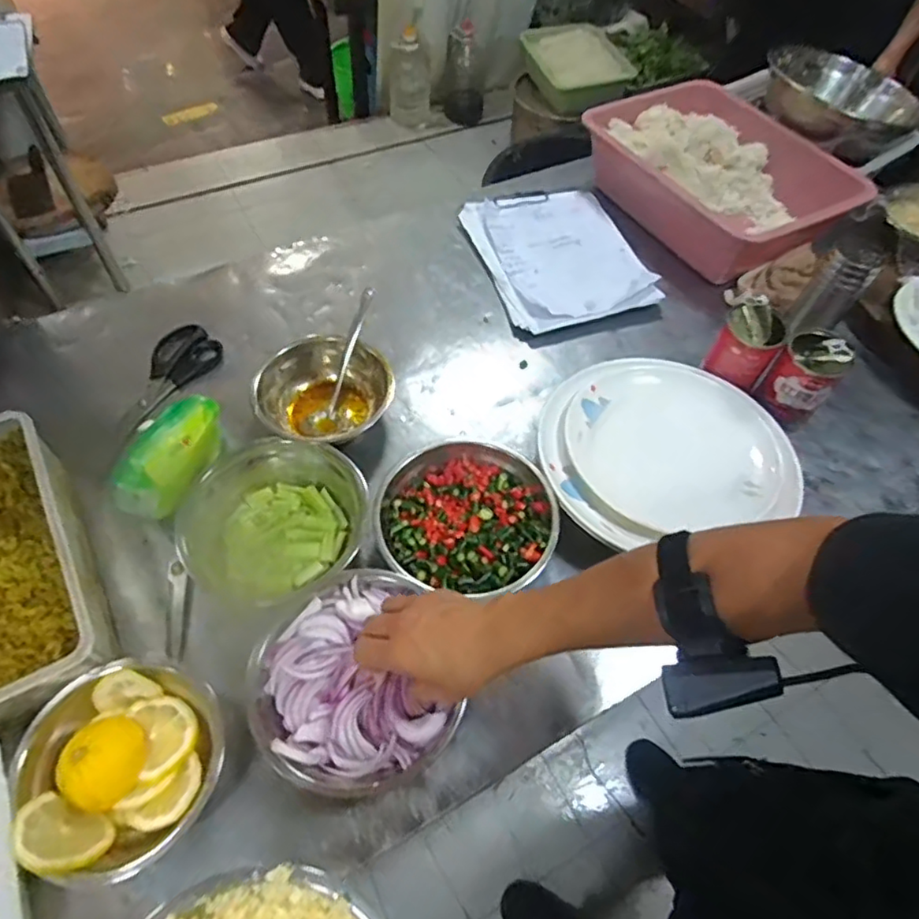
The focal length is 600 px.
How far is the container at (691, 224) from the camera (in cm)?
95.4
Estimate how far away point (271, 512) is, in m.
0.571
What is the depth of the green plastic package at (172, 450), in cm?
64.8
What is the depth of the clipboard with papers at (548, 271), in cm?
90.6
